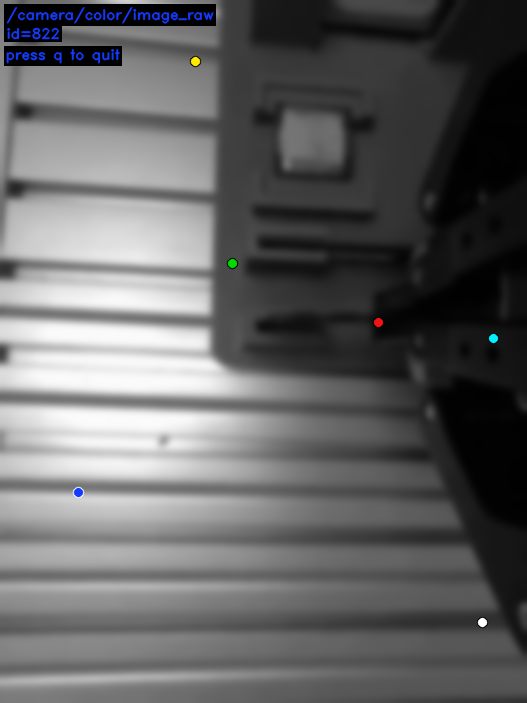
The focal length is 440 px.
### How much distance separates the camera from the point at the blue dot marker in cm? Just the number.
20.0

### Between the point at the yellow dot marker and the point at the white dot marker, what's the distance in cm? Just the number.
31.3

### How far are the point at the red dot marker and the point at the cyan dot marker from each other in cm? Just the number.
7.9

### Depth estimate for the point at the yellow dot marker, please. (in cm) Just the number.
21.9

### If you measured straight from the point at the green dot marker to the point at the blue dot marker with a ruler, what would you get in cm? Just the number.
12.7

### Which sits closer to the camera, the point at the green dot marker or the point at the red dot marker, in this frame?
point at the red dot marker

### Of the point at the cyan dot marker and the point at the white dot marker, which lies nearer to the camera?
point at the cyan dot marker

